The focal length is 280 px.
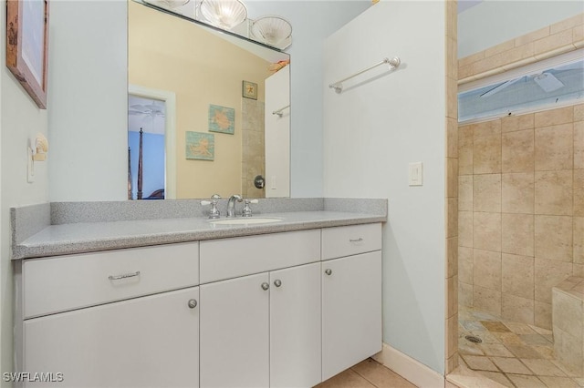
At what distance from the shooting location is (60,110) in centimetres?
126

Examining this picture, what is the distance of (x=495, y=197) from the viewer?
7.70ft

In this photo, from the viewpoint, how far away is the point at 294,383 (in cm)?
126

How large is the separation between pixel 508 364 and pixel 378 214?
1.15 meters

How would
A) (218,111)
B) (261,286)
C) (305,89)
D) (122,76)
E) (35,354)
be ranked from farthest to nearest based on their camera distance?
(305,89)
(218,111)
(122,76)
(261,286)
(35,354)

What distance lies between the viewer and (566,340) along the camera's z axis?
1.66 metres

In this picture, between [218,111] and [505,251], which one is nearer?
[218,111]

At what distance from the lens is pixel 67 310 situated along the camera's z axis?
0.80m

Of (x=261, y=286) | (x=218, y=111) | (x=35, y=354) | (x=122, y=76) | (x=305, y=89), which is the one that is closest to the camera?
(x=35, y=354)

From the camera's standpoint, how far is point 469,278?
2.52 metres

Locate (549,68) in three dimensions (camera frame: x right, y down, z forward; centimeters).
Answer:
(189, -92, 207)

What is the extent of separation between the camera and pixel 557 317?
1758 mm

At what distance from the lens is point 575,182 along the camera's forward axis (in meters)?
1.97

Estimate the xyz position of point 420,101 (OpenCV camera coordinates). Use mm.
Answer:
(671, -485, 1479)

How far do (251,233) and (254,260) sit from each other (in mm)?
115

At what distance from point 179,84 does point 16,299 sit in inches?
47.8

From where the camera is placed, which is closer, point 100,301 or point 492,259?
point 100,301

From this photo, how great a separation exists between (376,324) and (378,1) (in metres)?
1.95

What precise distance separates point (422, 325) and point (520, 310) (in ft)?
4.38

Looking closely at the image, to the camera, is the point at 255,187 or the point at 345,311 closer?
the point at 345,311

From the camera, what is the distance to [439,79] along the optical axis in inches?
54.9

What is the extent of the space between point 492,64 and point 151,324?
2.92 meters

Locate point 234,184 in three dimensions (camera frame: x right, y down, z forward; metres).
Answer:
(-0.36, -0.06, 1.76)
